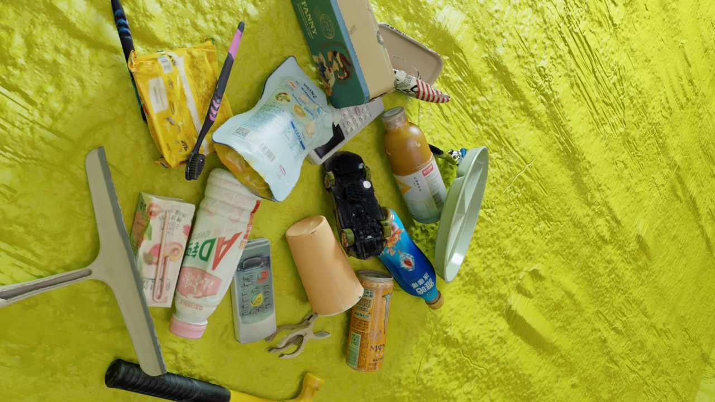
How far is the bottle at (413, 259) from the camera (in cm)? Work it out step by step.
Edges: (384, 220), (443, 303)
True size across the view ≈ 16.2 cm
Size in pixels = √((443 - 384)² + (303 - 220)²) = 102 px
Focal length ≈ 510 px
Depth = focal length × true size / size in pixels = 510 × 16.2 / 102 = 81.0 cm
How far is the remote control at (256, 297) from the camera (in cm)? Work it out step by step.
Edges: (248, 240), (256, 341)
True size across the view ≈ 13.2 cm
Size in pixels = √((256 - 248)² + (341 - 240)²) = 101 px
Depth = focal length × true size / size in pixels = 510 × 13.2 / 101 = 66.7 cm
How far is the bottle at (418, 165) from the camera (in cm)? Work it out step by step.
Edges: (393, 108), (434, 222)
True size across the view ≈ 18.8 cm
Size in pixels = √((434 - 393)² + (222 - 108)²) = 121 px
Depth = focal length × true size / size in pixels = 510 × 18.8 / 121 = 79.2 cm
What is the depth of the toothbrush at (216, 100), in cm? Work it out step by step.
Edges: (239, 23), (192, 180)
True size across the view ≈ 18.0 cm
Size in pixels = √((239 - 192)² + (180 - 23)²) = 164 px
Depth = focal length × true size / size in pixels = 510 × 18.0 / 164 = 56.0 cm
